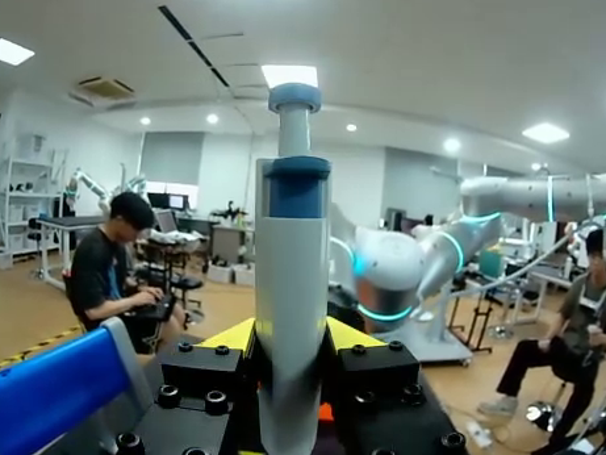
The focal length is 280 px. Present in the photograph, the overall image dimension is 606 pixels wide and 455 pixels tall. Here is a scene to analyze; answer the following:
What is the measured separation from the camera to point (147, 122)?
4477 mm

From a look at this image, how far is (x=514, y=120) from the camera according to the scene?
274.0 centimetres

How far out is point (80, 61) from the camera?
1969 millimetres

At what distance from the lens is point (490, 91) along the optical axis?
7.465 feet

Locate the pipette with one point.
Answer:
[293, 268]

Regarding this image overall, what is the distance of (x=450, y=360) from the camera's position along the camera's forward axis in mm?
1981

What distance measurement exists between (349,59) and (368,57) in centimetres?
21.0

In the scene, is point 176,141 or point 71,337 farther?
point 176,141

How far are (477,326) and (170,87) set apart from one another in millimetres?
5016

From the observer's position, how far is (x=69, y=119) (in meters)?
3.28

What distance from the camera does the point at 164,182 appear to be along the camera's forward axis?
5259 millimetres

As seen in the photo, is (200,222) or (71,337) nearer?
(71,337)

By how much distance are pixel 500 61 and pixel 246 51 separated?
2424mm

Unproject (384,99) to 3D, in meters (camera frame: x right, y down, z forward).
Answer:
(1.066, -1.630, 3.212)

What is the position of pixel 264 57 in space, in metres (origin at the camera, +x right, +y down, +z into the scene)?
(-0.367, -1.717, 2.425)

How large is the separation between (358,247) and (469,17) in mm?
2113

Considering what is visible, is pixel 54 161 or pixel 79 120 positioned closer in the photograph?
pixel 54 161

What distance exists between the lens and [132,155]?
5290mm
